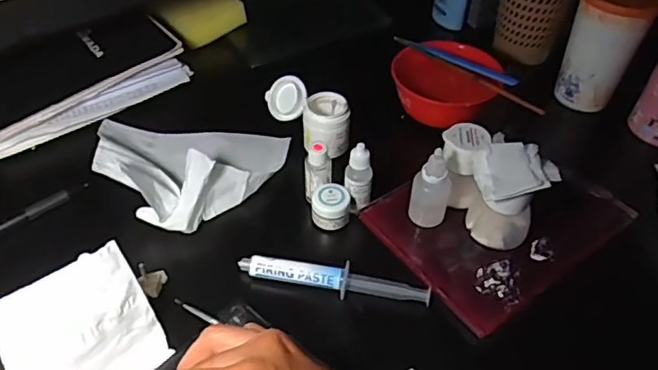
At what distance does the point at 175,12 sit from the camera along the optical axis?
67.3 centimetres

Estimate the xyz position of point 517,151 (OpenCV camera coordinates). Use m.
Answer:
(0.145, -0.025, 0.431)

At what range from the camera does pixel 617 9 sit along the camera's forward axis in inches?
20.16

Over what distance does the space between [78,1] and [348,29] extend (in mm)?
307

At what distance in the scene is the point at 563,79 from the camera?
60.0cm

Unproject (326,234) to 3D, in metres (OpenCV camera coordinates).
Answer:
(-0.002, 0.044, 0.496)

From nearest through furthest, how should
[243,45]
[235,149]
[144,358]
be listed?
[144,358], [235,149], [243,45]

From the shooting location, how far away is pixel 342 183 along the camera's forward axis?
484 millimetres

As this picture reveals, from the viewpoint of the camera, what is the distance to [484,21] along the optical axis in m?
0.701

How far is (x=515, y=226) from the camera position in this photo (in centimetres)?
47.2

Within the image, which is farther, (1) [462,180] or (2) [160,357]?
(1) [462,180]

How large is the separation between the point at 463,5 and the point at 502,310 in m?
0.417

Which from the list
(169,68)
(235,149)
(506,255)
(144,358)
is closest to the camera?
(144,358)

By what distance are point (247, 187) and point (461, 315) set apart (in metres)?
0.212

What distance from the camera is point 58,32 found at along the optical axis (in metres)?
0.632

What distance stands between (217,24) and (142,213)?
299 millimetres

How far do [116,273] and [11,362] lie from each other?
80mm

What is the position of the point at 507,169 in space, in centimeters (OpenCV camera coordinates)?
(13.5, -1.1, 42.4)

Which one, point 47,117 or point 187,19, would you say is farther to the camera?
point 187,19

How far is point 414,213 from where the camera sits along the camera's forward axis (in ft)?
1.561

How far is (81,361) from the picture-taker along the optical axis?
1.187 ft

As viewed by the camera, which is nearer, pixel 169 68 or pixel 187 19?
pixel 169 68

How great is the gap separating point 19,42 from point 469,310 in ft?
1.813
